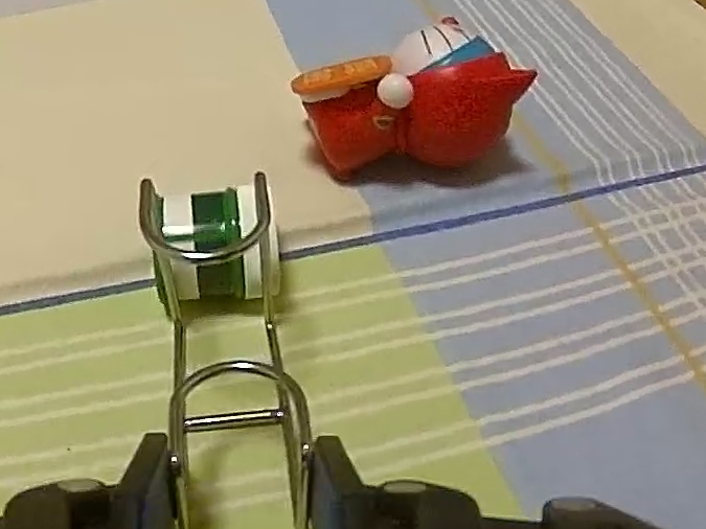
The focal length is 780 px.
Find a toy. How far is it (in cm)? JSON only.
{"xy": [437, 99], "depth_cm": 22.1}
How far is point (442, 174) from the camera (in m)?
0.249
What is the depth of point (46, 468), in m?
0.179
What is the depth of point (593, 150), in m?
0.259
